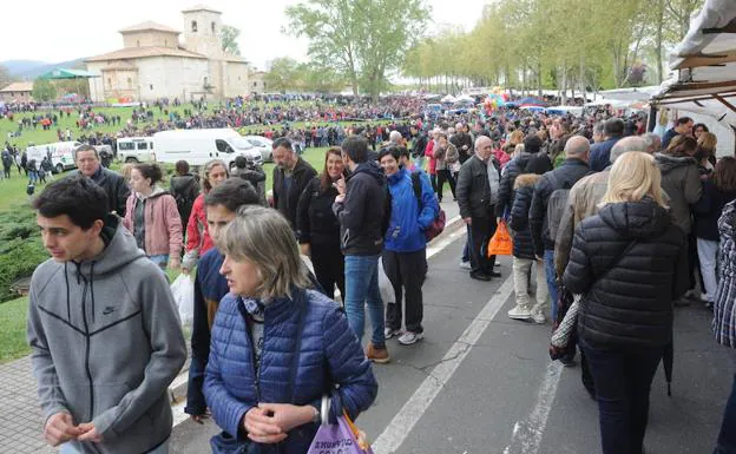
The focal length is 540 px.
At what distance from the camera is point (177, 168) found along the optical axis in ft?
24.4

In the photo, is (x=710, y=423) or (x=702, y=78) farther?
(x=702, y=78)

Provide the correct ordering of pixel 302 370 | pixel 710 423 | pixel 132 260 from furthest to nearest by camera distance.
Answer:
pixel 710 423, pixel 132 260, pixel 302 370

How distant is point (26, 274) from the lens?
969cm

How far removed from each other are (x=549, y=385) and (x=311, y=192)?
255cm

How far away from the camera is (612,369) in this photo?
2.88 meters

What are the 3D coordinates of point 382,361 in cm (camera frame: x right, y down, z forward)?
(13, 117, 473)

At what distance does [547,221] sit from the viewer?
4.76m

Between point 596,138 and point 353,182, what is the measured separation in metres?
5.13

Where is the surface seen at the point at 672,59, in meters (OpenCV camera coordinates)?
(1.86, -1.02, 3.32)

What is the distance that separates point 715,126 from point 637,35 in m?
18.9

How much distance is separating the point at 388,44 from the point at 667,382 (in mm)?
68403

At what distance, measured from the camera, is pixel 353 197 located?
13.9 ft

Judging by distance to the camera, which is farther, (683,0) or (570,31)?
(570,31)

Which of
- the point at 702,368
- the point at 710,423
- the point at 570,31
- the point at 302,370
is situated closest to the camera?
the point at 302,370

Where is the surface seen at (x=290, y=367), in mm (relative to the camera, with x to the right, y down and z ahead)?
(-261, 475, 1838)

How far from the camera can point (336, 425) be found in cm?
184

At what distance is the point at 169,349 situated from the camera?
2230 millimetres

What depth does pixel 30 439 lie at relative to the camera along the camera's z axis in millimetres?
3654

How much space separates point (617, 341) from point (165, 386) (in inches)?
86.1

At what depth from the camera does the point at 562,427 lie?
144 inches

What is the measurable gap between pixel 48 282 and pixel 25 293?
7.90 meters

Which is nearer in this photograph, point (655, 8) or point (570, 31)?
point (655, 8)
